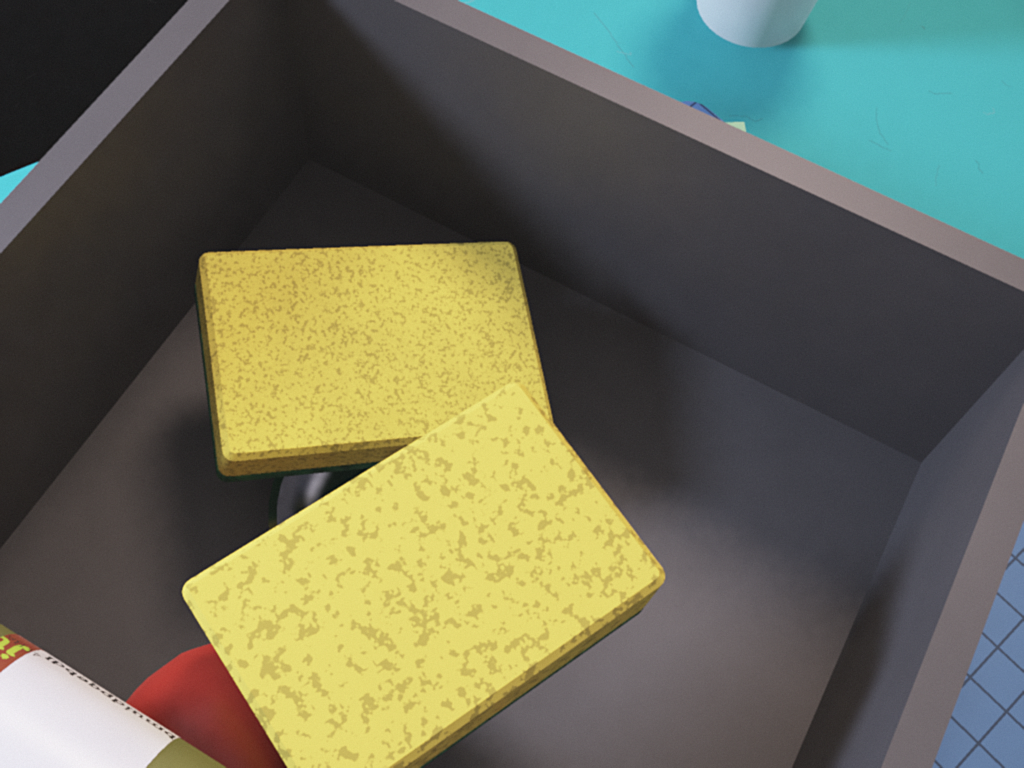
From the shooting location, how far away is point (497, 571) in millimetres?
322

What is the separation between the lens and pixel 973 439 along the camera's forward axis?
39.4cm

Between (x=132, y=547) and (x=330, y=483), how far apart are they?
0.241ft

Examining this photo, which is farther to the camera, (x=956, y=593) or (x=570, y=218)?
(x=570, y=218)

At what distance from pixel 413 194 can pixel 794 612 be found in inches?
8.71

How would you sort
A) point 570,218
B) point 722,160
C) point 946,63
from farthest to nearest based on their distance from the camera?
point 946,63, point 570,218, point 722,160

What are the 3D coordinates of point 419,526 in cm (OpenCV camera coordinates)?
(-2.5, 3.8, 32.5)

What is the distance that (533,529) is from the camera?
12.89 inches

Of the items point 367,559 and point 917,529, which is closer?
point 367,559

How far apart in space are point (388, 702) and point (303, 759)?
0.02 m

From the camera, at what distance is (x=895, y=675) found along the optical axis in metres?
0.34

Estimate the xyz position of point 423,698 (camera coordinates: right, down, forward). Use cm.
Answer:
(-2.2, 7.9, 30.7)

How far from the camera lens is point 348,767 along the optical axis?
299 millimetres

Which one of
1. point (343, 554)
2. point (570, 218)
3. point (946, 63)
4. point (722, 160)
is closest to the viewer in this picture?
point (343, 554)

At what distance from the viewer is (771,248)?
0.41 meters

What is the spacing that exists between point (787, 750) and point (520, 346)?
0.17m

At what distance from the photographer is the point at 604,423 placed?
0.47m

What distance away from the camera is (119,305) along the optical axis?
0.43 meters

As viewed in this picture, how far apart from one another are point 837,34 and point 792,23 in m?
0.03

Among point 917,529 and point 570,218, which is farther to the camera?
point 570,218

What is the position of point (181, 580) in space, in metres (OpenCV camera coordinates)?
(-0.117, 0.069, 0.432)

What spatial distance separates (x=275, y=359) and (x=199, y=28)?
11.0cm

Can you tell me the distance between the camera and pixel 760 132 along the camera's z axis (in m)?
0.54
